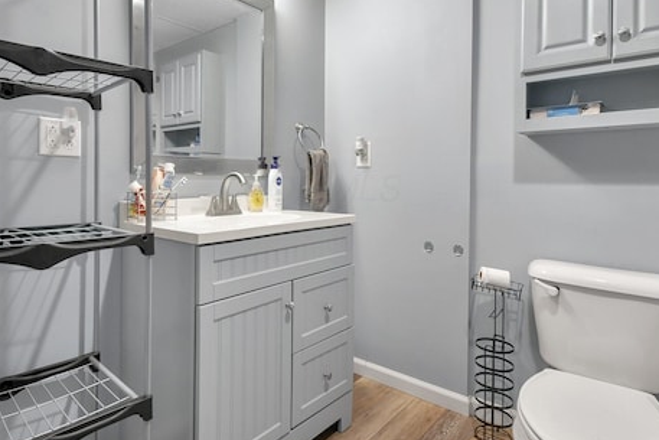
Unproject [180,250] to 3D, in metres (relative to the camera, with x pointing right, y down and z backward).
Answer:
(-0.45, 0.09, -1.28)

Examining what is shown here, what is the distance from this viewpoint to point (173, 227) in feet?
4.40

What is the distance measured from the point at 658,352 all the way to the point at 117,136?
195cm

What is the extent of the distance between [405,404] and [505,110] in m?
1.44

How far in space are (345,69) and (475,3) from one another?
0.72 metres

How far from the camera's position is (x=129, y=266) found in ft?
4.86

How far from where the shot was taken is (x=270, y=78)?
2.04 metres

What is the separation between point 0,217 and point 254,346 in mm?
871

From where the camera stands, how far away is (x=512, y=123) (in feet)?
6.04

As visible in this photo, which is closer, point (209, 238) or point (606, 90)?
point (209, 238)

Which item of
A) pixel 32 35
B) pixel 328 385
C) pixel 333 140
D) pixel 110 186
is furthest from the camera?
pixel 333 140

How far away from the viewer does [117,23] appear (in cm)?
143

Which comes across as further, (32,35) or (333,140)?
(333,140)

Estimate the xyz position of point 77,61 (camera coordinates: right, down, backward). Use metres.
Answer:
(-0.58, -0.36, -0.92)

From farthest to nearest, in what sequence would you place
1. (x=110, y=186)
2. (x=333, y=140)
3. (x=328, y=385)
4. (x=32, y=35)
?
(x=333, y=140)
(x=328, y=385)
(x=110, y=186)
(x=32, y=35)

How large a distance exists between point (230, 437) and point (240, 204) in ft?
3.13

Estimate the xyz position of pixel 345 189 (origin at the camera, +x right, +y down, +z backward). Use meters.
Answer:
(0.08, -0.17, -2.37)

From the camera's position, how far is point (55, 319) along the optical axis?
137cm

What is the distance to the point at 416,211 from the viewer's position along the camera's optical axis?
212 cm

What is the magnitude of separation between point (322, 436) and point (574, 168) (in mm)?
1497

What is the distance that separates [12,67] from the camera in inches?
47.1

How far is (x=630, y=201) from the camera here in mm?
1626
